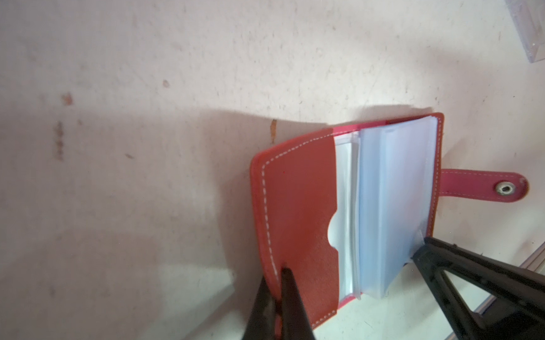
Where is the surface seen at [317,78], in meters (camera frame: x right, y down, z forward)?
(0.020, -0.039, 0.094)

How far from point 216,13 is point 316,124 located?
0.057m

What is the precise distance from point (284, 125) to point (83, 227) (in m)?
0.077

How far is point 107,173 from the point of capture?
6.6 cm

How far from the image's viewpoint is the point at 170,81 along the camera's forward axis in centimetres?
6.9

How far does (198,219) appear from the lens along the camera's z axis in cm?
8.2

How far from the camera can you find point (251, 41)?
0.078 metres

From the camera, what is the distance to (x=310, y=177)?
94 mm

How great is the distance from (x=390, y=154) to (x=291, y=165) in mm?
59

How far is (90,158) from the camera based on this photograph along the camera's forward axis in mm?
64

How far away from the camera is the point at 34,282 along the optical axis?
0.063m

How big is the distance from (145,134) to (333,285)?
0.115 m

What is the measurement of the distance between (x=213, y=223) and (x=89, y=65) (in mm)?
61

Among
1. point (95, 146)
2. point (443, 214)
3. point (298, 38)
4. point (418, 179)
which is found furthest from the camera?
point (443, 214)

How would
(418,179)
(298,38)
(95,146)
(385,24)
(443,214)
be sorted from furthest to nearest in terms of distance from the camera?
(443,214) → (418,179) → (385,24) → (298,38) → (95,146)

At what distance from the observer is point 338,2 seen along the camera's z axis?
0.093 m

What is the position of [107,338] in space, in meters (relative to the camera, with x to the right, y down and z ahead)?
(-0.057, 0.055, 0.075)

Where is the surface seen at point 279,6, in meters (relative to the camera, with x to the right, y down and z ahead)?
(0.003, -0.061, 0.081)

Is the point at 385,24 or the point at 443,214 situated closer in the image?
the point at 385,24

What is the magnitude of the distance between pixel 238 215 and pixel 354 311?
0.367 ft

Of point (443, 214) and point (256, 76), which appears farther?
point (443, 214)

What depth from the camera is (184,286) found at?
3.33 inches
